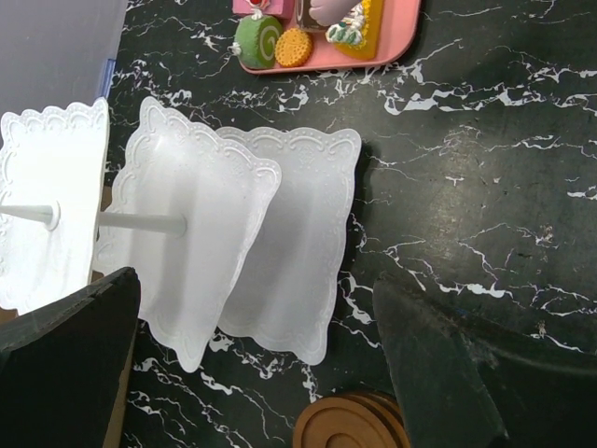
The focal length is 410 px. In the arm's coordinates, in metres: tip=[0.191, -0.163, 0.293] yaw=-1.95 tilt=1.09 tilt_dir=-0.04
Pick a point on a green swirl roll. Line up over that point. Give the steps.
Green swirl roll: pixel (258, 40)
Spot straight below the gripper: (416, 273)
Offset right in the picture ≈ -0.154 m
Offset up in the picture ≈ 0.265 m
Picture right, in the arm's axes = (cos(yaw), sin(yaw)) = (cos(-1.95), sin(-1.95)) = (-0.370, -0.929)
Picture up, in the arm's axes = (-sin(yaw), cos(yaw)) = (0.929, -0.370)
Move = offset right · picture right + offset up · picture up = -0.154 · (-0.370, -0.929) + 0.265 · (0.929, -0.370) = (0.303, 0.045) m
New position = tip + move = (0.191, -0.163) + (0.303, 0.045) = (0.494, -0.118) m
Distance to move = √(0.303² + 0.045²) = 0.306 m
Lined up before moving (within 0.02 m)? 0.306 ≥ 0.02, so no
